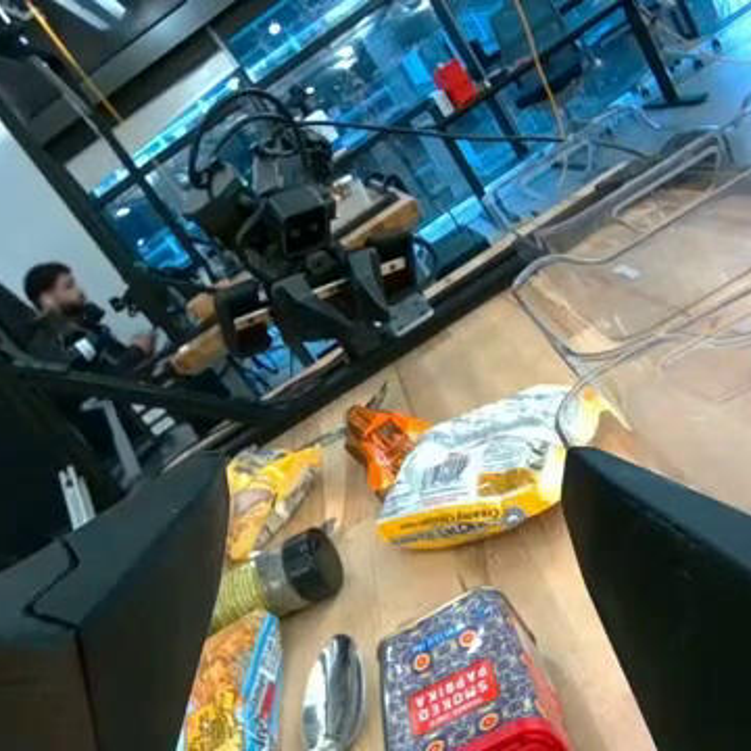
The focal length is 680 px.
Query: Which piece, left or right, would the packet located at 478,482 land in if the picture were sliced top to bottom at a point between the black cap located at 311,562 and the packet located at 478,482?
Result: right
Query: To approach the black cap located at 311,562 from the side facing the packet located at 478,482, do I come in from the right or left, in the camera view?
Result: right
